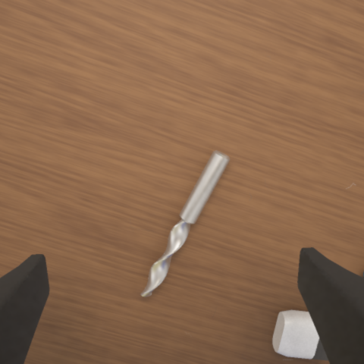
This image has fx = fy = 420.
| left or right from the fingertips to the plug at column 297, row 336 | right |
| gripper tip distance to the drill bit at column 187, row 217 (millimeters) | 49 |
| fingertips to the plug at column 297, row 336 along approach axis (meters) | 0.04 |
